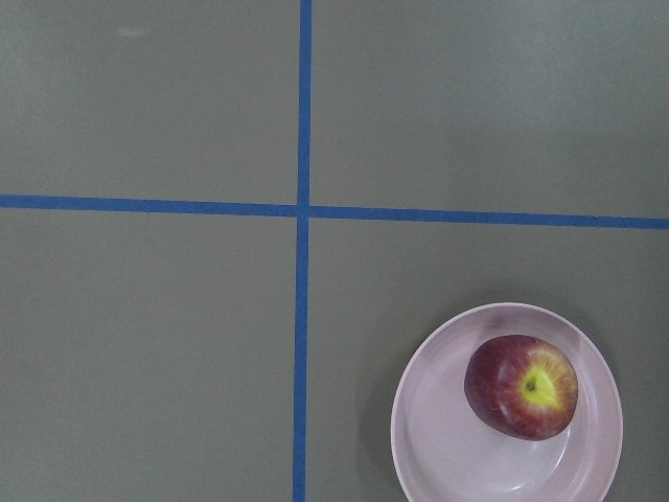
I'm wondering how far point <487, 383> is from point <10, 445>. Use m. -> 0.359 metres
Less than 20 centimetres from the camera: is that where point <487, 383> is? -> nope
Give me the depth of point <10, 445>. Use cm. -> 36.1 centimetres
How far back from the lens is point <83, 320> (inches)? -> 14.7 inches
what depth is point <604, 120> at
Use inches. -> 17.7 inches
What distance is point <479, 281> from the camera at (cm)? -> 42.2 centimetres
